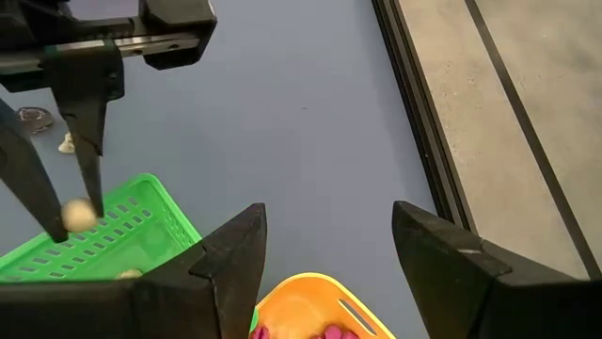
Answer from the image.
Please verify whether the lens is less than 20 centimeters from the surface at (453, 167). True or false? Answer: false
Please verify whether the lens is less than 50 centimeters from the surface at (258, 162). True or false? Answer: true
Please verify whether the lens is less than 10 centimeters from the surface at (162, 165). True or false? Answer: false
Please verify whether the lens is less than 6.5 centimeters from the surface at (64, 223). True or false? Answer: false
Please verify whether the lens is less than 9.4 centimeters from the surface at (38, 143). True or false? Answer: false
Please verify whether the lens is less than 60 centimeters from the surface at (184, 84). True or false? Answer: true
